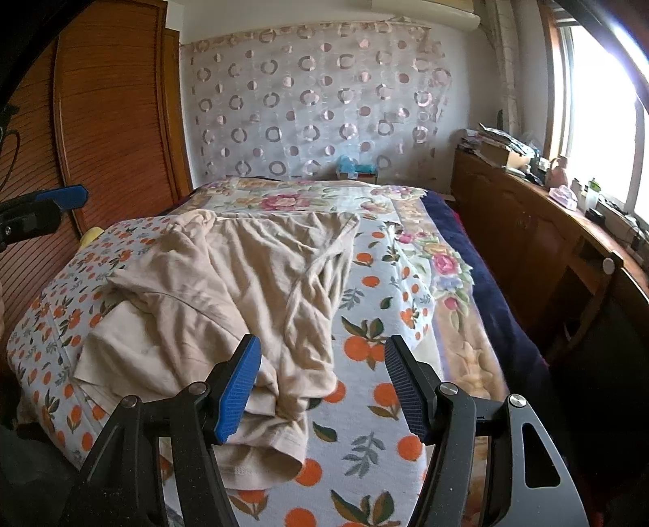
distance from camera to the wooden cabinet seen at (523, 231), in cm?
about 99.8 cm
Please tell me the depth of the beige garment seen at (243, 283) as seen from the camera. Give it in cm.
about 26.9 cm
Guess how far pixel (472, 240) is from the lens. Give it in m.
about 1.533 m
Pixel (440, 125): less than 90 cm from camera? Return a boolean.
false
